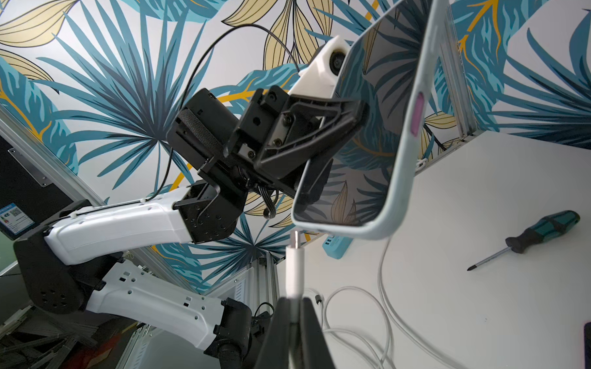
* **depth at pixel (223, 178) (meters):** 0.224
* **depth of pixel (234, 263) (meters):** 0.747
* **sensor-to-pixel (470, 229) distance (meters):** 0.437
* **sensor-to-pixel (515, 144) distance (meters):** 0.532
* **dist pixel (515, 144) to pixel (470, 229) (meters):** 0.269
